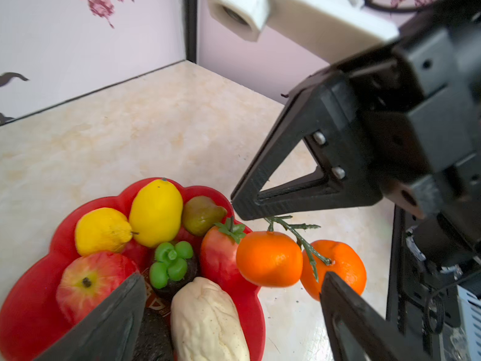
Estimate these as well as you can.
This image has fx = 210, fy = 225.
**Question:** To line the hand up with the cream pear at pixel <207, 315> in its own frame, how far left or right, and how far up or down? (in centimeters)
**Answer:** left: 2.1 centimeters, down: 10.5 centimeters

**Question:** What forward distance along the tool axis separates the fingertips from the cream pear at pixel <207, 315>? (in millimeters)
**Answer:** 47 millimeters

